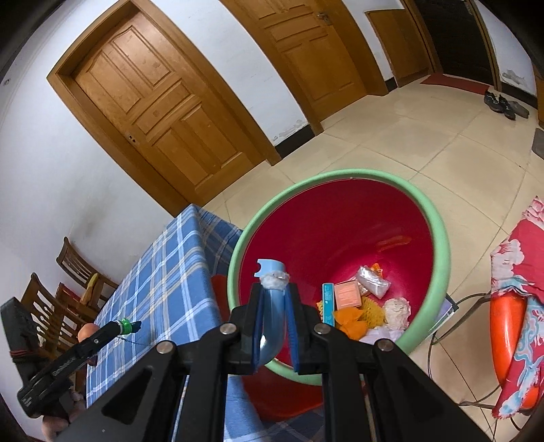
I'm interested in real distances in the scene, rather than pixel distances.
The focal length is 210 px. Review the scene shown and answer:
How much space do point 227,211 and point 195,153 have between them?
0.586 metres

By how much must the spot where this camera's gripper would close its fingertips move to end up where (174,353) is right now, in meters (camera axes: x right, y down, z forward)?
(-0.037, 0.007, -0.067)

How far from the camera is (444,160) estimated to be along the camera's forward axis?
0.751m

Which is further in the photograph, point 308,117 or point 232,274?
point 308,117

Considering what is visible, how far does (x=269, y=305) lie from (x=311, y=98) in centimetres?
194.1

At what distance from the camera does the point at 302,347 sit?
0.069 m

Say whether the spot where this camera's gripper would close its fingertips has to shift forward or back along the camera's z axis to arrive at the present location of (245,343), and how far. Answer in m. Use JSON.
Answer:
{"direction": "back", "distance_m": 0.055}

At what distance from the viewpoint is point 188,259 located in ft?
0.945

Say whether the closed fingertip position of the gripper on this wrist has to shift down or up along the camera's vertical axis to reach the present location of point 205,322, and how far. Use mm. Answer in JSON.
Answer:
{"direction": "down", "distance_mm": 53}

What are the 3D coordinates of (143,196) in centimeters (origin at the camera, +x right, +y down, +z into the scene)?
(-101.8, -31.7, 140.7)

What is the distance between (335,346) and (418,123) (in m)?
1.566

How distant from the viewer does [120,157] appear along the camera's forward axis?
1.160 m

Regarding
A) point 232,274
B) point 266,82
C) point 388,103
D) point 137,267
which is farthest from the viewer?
point 388,103

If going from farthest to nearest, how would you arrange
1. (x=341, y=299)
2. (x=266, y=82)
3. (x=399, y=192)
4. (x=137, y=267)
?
(x=266, y=82) > (x=137, y=267) > (x=341, y=299) > (x=399, y=192)

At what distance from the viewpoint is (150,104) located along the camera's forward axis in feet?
3.945

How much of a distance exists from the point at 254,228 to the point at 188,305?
134 millimetres

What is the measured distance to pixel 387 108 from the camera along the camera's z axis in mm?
1299

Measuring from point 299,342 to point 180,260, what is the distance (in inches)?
10.97

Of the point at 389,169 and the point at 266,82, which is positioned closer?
the point at 389,169

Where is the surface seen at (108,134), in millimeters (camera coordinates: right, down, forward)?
(-1233, -765, 1069)

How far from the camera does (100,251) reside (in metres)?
1.475

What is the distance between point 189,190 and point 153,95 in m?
0.929

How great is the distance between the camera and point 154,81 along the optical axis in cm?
109.0

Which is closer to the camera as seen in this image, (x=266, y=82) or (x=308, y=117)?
(x=266, y=82)

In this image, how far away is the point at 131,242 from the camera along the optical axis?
1573 millimetres

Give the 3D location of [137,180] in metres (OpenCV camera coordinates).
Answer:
(-1.037, -0.426, 1.316)

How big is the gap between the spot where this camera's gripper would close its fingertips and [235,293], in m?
0.129
